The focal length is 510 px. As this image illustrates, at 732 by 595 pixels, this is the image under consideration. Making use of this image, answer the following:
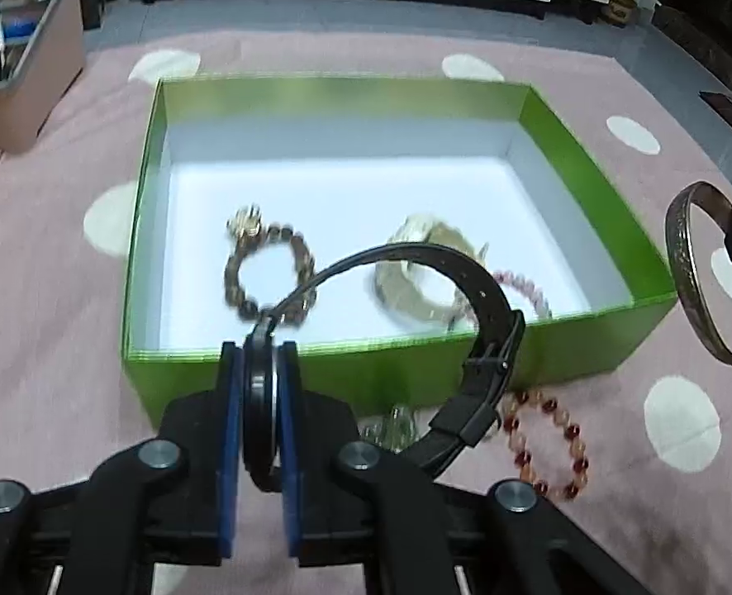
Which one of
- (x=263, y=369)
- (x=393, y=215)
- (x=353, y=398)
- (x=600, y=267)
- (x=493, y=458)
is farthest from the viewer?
(x=393, y=215)

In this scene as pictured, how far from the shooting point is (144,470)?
0.236 ft

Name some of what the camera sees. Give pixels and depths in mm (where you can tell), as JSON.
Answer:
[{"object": "pink bead strand", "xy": [525, 286]}, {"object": "greenish trinket", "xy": [392, 430], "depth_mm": 236}, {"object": "green box", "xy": [570, 340], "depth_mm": 235}, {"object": "brown bead bracelet", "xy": [268, 269]}, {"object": "red bead bracelet", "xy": [545, 447]}, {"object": "black wristwatch", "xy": [494, 361], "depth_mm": 128}]

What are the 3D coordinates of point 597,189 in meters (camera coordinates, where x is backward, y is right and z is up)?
(-0.302, 0.154, 0.063)

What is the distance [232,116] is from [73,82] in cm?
21.8

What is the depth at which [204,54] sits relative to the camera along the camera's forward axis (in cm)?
43.9

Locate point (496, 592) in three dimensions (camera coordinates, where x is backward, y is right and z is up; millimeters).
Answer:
(-64, 21, -44)

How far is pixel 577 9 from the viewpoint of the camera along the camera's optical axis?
200.2cm

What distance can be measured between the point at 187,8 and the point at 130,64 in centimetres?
138.4

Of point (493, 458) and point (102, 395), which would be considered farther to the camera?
point (493, 458)

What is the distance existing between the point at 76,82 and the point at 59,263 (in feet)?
0.784

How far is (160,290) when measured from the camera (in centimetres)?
26.5

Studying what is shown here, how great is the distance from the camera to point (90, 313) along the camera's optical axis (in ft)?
0.838

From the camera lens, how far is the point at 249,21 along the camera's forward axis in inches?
58.04

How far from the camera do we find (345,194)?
34.7 centimetres

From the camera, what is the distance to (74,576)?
4.8cm

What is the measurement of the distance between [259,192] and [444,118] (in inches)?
5.82

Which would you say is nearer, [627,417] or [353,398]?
[353,398]
